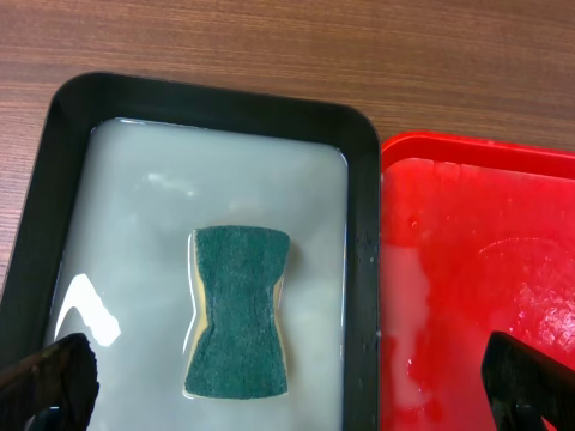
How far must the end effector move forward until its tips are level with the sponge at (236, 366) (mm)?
72 millimetres.

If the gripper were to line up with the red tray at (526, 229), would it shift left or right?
Right.

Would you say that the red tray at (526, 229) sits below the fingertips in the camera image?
No.

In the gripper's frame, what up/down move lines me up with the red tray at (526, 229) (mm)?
57 millimetres down.

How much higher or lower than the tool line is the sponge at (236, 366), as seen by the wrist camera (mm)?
83 millimetres down.

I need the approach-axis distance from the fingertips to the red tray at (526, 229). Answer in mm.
173 millimetres.

